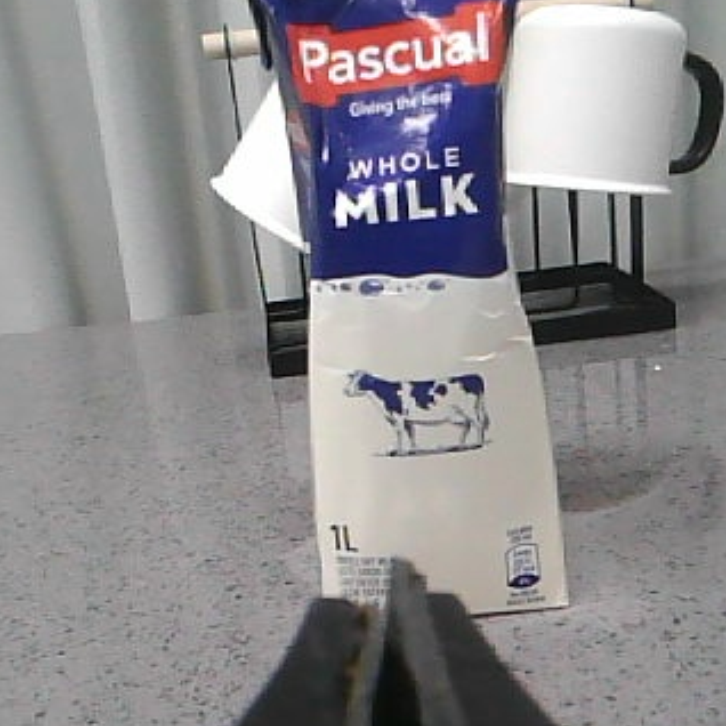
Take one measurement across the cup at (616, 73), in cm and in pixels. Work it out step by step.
Actual size ~ 8.5 cm
Edges: (606, 189), (622, 7)
Size in pixels = sqrt((622 - 606)**2 + (189 - 7)**2) = 183 px
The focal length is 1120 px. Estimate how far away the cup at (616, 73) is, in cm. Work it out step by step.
Distance from the camera = focal length * actual size / size in pixels = 1120 * 8.5 / 183 = 52.0 cm
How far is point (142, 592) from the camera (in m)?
0.38
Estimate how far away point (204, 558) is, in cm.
40.3
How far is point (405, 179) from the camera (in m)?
0.29
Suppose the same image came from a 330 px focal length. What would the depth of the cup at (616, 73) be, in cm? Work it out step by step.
Distance from the camera = focal length * actual size / size in pixels = 330 * 8.5 / 183 = 15.3 cm
